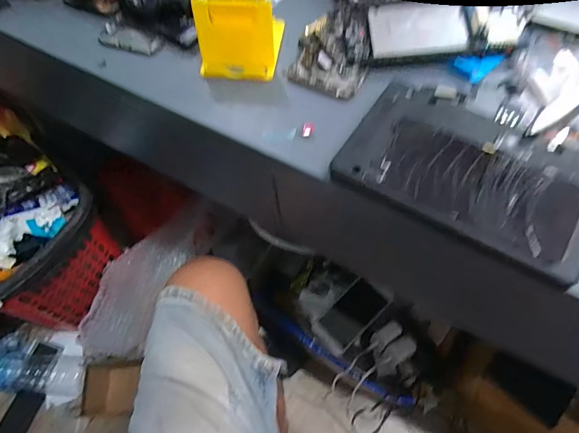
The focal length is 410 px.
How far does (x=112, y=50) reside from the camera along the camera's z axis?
41.2 centimetres

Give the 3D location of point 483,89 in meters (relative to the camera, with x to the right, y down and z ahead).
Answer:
(0.169, -0.111, 0.355)

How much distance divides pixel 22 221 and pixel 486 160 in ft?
2.551

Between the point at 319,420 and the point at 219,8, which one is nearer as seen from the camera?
the point at 219,8

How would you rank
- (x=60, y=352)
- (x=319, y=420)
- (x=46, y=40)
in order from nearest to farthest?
(x=46, y=40)
(x=319, y=420)
(x=60, y=352)

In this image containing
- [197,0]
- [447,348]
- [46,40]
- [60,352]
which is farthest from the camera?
[60,352]

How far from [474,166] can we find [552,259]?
8.1cm

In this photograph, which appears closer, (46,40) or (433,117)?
(433,117)

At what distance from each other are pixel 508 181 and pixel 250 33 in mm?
244

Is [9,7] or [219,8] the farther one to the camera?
[9,7]

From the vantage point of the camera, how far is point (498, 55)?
362 mm

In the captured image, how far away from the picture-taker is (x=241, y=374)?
1.562ft

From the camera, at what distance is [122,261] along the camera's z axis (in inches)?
34.48

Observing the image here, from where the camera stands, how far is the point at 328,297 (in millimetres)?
794

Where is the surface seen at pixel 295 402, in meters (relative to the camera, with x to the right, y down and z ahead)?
(0.014, 0.415, 0.907)

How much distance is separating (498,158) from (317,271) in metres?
0.556

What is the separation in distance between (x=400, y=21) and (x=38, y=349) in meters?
1.060

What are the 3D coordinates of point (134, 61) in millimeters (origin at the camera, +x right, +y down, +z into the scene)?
(-153, -153, 402)

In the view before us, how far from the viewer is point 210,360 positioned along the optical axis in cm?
46.5

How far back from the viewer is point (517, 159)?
0.296 m

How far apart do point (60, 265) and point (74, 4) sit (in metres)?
0.511

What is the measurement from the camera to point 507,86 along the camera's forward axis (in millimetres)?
354

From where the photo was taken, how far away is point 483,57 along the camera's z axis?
363 mm
